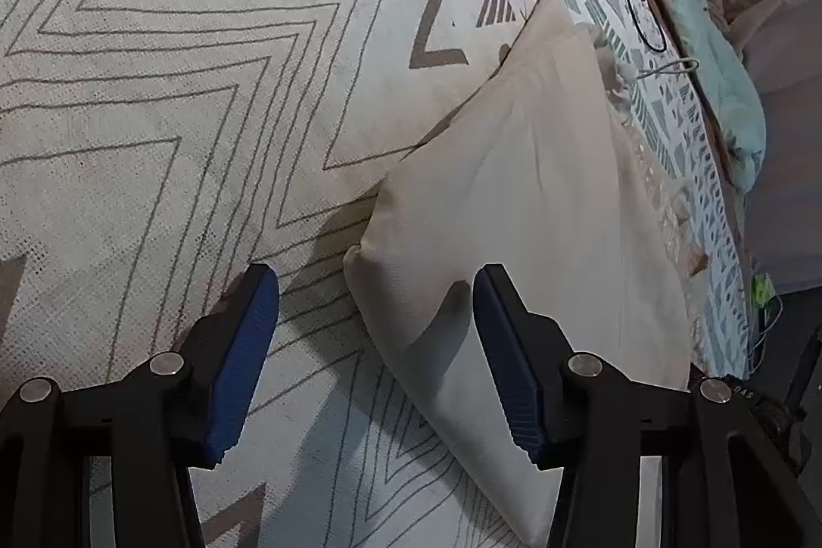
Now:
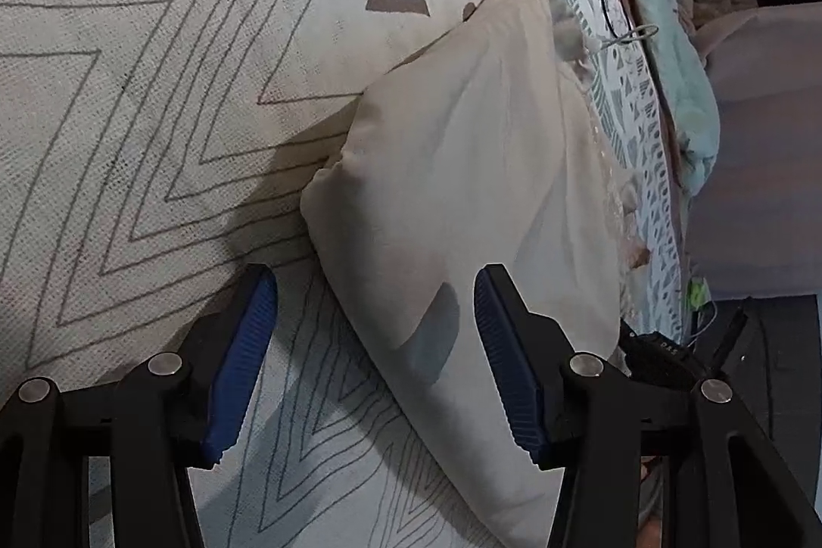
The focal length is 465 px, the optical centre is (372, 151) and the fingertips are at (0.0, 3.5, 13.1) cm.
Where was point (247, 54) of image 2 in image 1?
[309, 127]
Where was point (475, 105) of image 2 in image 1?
[520, 147]
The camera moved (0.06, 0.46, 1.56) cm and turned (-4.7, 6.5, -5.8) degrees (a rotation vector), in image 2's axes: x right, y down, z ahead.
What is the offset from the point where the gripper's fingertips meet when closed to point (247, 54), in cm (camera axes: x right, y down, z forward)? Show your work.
Match in image 1: (309, 127)
Lens distortion: too large to triangulate
Depth ≈ 12.0 cm
Right of the camera = (x − centre x) × depth ÷ focal length = (247 − 372) × 12.0 ÷ 465 = -3.2 cm
Down from the camera = (y − centre y) × depth ÷ focal length = (54 − 151) × 12.0 ÷ 465 = -2.5 cm
Offset = (right, down, depth) − fingertips = (-3.2, -2.5, 12.0) − (0.0, 3.5, 13.1) = (-3.2, -6.0, -1.1) cm
Between the fingers? no
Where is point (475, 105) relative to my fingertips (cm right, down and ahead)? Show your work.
Match in image 1: (520, 147)
Lens distortion: too large to triangulate
Depth ≈ 16.6 cm
Right of the camera = (x − centre x) × depth ÷ focal length = (475 − 372) × 16.6 ÷ 465 = 3.7 cm
Down from the camera = (y − centre y) × depth ÷ focal length = (105 − 151) × 16.6 ÷ 465 = -1.6 cm
Offset = (right, down, depth) − fingertips = (3.7, -1.6, 16.6) − (0.0, 3.5, 13.1) = (3.7, -5.1, 3.5) cm
Between the fingers? no
